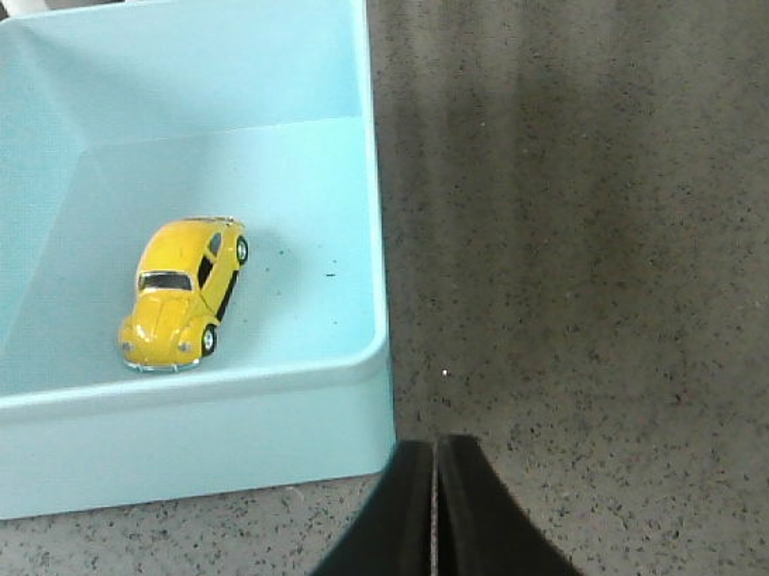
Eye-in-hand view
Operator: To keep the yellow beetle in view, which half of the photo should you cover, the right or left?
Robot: right
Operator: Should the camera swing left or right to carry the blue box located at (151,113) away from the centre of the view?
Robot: right
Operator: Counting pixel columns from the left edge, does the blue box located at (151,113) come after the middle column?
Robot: no
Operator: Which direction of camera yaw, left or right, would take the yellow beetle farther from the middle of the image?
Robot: right
